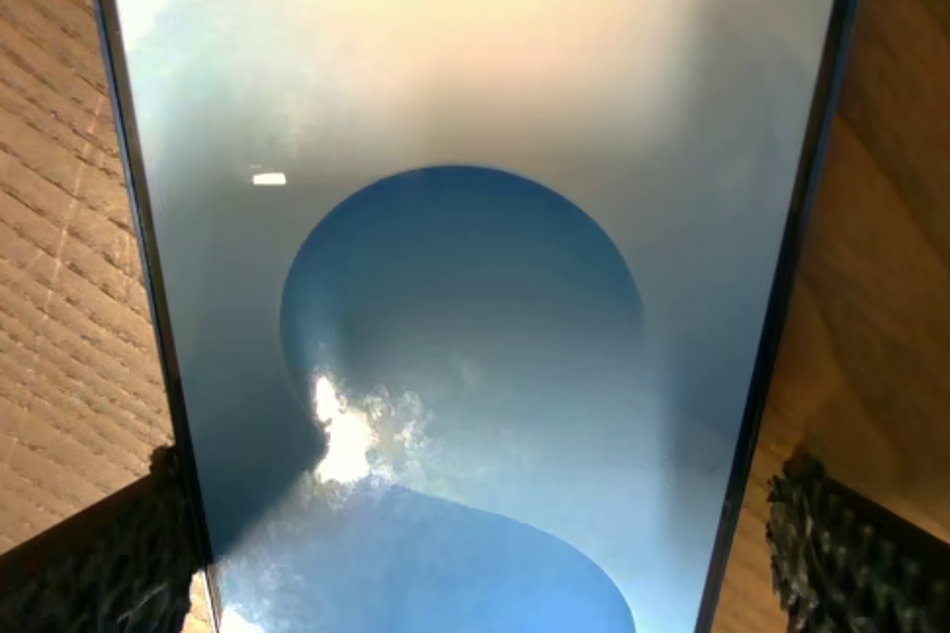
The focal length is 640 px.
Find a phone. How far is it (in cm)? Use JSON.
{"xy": [474, 127], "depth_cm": 6.7}
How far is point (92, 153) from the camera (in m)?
0.074
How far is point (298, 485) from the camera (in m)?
0.084
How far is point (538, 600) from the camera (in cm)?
9.2
